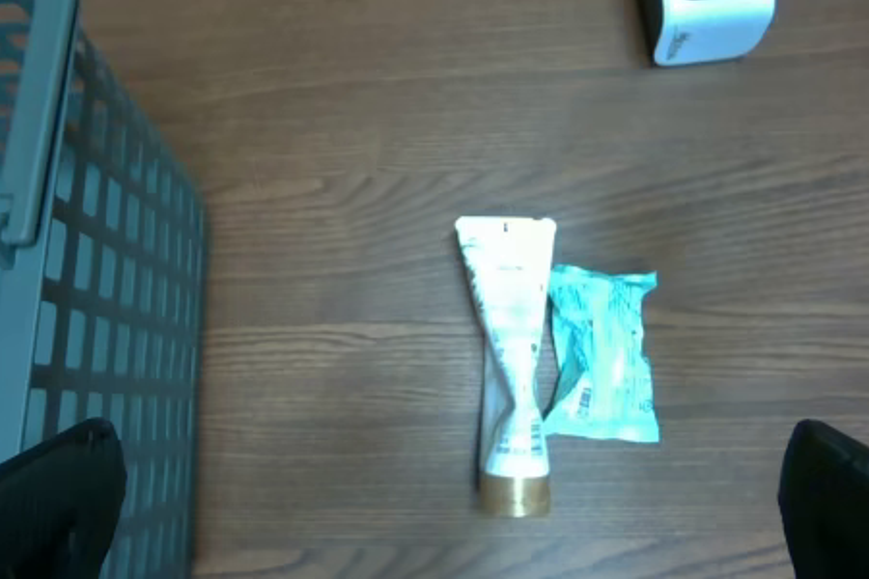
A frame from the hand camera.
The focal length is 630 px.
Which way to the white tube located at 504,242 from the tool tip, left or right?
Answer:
Right.
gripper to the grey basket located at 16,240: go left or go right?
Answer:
Left.
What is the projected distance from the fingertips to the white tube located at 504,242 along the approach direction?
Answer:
35.1cm.
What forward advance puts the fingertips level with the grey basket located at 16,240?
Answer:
13.1cm.
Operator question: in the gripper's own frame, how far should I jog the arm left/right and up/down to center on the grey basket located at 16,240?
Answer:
Left by 15.4cm; down by 3.0cm.
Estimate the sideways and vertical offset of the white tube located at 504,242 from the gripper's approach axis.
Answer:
Right by 4.7cm; down by 14.1cm.
